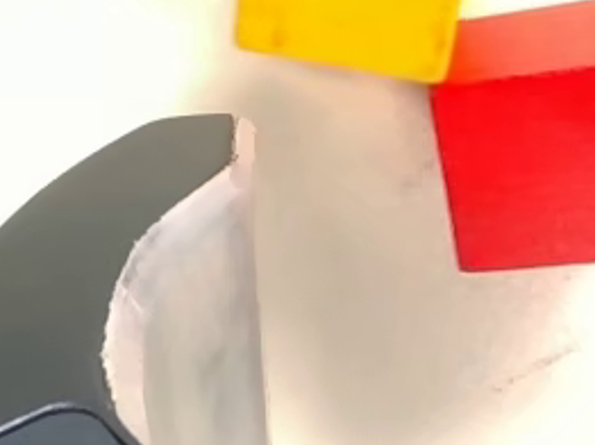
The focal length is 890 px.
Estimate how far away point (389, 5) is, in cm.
15.7
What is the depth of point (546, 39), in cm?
16.8
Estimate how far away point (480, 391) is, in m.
0.240
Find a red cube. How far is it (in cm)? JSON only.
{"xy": [548, 103], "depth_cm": 15.8}
